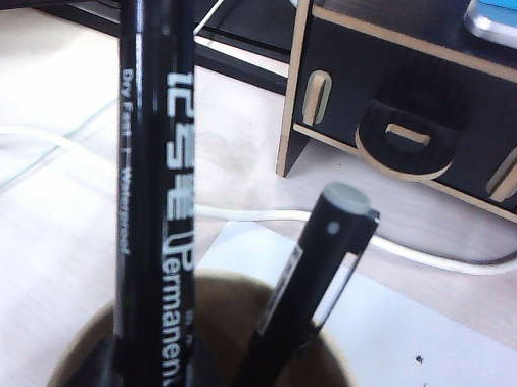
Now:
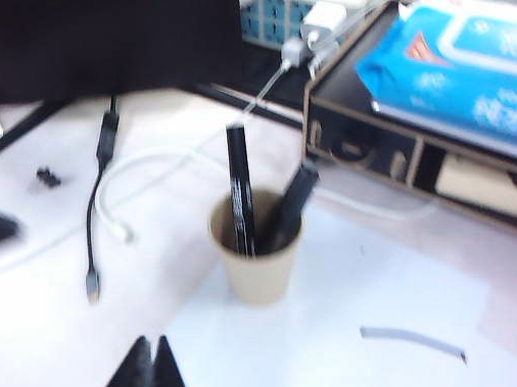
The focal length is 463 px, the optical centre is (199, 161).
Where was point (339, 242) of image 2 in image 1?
[368, 336]
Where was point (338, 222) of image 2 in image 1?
[360, 284]
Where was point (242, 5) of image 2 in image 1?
out of view
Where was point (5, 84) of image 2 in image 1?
out of view
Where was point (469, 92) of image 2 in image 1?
out of view
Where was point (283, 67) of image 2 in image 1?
out of view
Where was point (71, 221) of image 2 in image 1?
out of view
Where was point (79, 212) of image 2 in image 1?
out of view
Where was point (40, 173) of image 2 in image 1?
out of view
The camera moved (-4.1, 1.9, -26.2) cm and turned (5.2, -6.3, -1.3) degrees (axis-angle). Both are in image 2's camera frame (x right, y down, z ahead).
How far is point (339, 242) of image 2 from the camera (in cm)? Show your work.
Match in image 1: (368, 336)
Lens distortion: small
Corrected for the turn = (368, 336) rotated by (-5.2, 6.3, 1.3) degrees = (432, 401)
Parallax in y = 401 − 242 = 159 px
Pixels from centre = 401 − 161 = 240 px
Depth = (focal length × move down − pixels from centre × move ahead) ÷ parallax = (463 × 1.9 − 240 × (-26.2)) ÷ 159 = (879.7 − (-6288)) ÷ 159 = 7167.7 ÷ 159 = 45.1 cm
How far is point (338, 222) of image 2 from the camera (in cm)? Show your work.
Match in image 1: (360, 284)
Lens distortion: small
Corrected for the turn = (360, 284) rotated by (-5.2, 6.3, 1.3) degrees = (422, 342)
Parallax in y = 342 − 222 = 120 px
Pixels from centre = 342 − 161 = 181 px
Depth = (focal length × move down − pixels from centre × move ahead) ÷ parallax = (463 × 1.9 − 181 × (-26.2)) ÷ 120 = (879.7 − (-4742.2)) ÷ 120 = 5621.9 ÷ 120 = 46.8 cm
